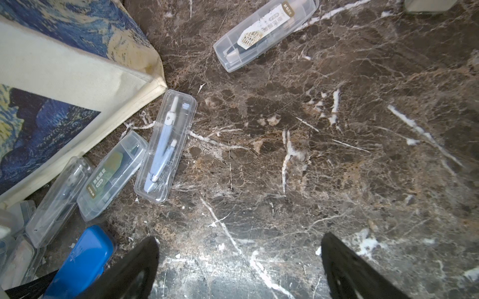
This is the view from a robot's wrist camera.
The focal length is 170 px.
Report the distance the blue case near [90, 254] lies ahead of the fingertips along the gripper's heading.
7.6 cm
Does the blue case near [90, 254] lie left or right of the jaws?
left
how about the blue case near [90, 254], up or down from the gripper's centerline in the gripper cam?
down
